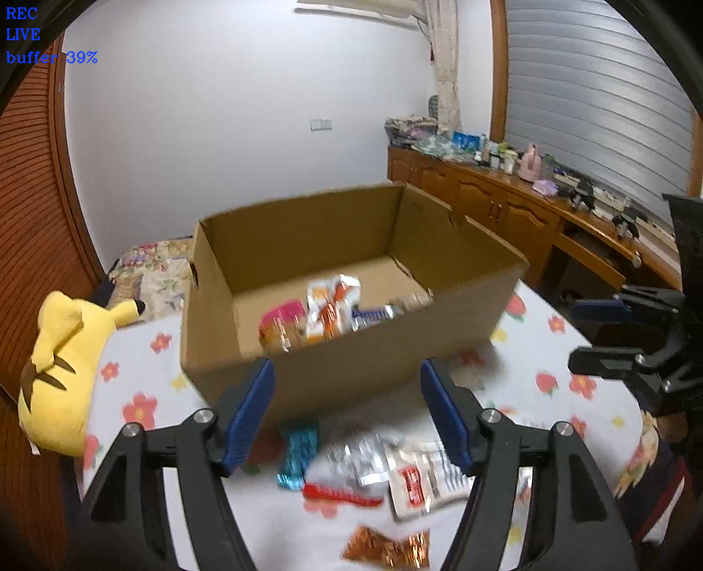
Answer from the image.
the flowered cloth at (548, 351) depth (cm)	28.5
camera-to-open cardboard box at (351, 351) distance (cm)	17.6
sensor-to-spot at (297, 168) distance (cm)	188.2
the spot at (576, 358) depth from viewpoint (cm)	11.2
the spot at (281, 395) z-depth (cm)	17.8
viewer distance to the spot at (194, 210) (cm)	170.7
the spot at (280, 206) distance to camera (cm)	33.4
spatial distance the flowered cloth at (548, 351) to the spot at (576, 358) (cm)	22.4
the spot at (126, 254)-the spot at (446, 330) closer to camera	spot at (446, 330)
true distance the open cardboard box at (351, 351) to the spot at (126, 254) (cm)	135.1
